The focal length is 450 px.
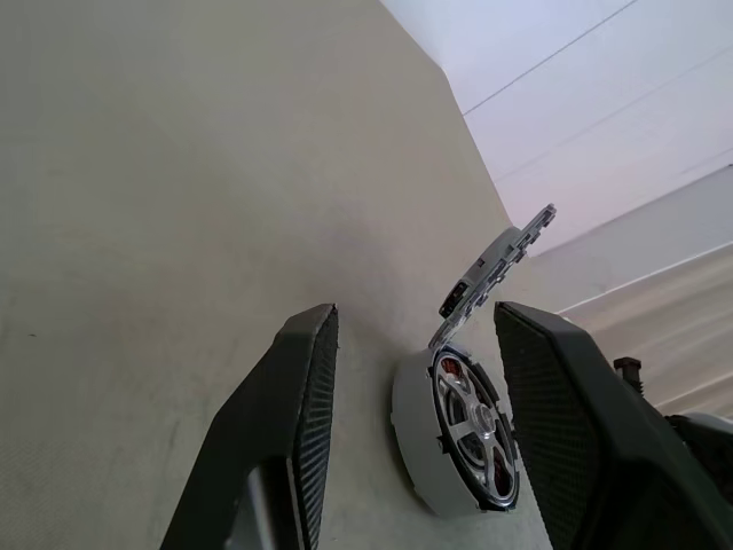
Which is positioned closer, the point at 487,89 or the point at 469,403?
the point at 469,403

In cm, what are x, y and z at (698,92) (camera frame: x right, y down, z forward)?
(63.3, -35.5, 85.2)

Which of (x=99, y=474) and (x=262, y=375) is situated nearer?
(x=262, y=375)

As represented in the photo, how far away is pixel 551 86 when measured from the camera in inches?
33.47

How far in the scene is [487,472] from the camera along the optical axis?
0.697 ft

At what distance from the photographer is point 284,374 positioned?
0.071 m

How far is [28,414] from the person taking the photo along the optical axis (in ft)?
0.337

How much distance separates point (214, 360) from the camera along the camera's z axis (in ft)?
0.495

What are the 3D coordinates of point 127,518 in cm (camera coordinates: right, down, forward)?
(-5.8, 5.9, 10.9)

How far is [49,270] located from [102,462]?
0.171 ft

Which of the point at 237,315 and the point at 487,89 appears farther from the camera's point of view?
the point at 487,89

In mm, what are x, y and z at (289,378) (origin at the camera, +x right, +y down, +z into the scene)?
(-12, 16, 70)

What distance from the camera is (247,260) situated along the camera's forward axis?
18.4 centimetres

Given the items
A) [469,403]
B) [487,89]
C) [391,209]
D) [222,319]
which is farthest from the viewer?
[487,89]

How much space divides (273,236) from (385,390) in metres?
0.095

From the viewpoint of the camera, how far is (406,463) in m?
0.212

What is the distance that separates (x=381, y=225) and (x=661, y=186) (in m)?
0.932

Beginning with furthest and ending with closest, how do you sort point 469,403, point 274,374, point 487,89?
point 487,89 > point 469,403 > point 274,374

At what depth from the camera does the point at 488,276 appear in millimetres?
211

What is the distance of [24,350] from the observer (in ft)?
0.351

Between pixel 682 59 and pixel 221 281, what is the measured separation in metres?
0.993

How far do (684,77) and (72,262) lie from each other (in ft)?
3.452
